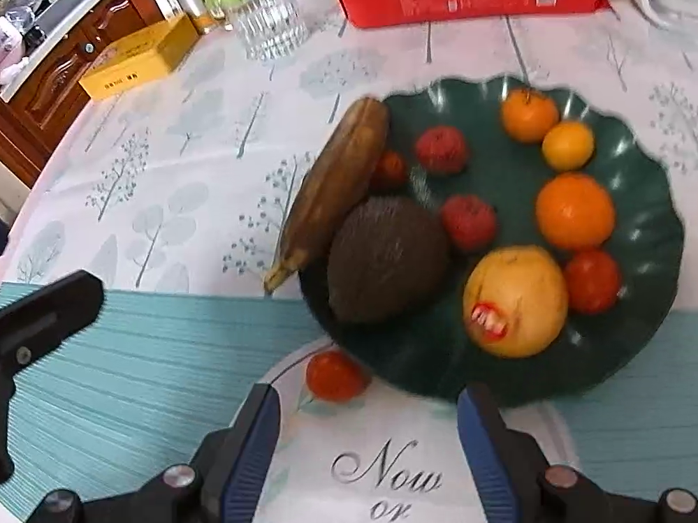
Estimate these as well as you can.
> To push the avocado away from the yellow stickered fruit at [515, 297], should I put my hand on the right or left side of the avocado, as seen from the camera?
right
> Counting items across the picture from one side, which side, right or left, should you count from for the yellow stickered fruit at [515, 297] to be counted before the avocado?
right
